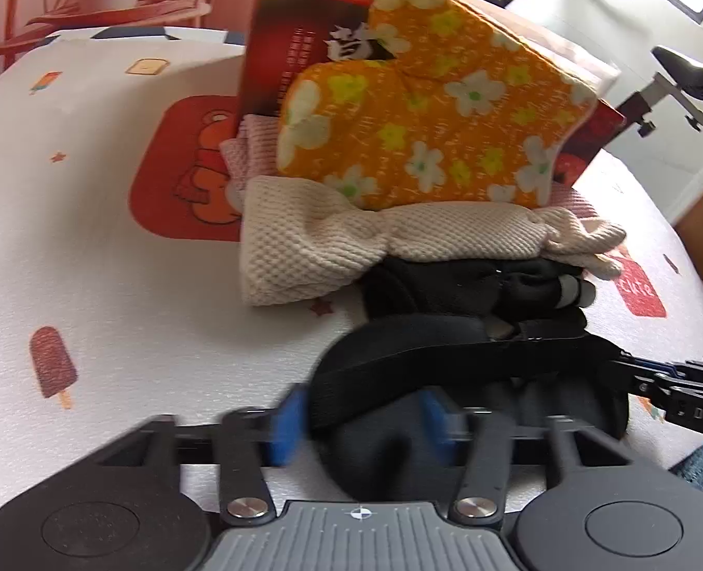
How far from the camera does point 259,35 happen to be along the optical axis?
0.620 ft

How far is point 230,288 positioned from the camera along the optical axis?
0.196m

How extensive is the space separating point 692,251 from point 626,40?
0.830m

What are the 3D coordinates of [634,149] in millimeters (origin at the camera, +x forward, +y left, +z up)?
(955, -916, 458)

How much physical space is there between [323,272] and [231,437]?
0.348 feet

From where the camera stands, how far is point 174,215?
0.214 meters

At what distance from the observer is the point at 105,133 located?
24.1 cm

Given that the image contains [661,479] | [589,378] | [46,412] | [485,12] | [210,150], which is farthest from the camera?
[210,150]

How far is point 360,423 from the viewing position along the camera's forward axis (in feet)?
0.490

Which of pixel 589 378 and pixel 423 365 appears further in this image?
pixel 589 378

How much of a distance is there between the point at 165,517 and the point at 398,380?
11.9 cm

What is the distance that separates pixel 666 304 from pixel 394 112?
0.388 metres

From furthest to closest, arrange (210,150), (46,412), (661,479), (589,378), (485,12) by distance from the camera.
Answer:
(210,150), (589,378), (485,12), (46,412), (661,479)

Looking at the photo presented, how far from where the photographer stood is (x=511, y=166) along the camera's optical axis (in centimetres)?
25.9

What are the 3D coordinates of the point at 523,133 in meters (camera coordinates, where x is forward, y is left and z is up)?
(0.242, -0.122, 0.110)

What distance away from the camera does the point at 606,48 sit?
0.883 meters

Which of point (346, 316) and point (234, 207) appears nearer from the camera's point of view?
point (346, 316)

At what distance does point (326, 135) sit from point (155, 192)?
4.52 inches

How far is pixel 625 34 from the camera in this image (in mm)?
807

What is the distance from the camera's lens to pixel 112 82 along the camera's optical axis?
287 millimetres

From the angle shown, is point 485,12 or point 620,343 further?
point 620,343

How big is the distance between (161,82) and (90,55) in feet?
0.485

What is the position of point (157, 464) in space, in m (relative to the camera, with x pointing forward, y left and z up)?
(0.069, 0.042, -0.038)
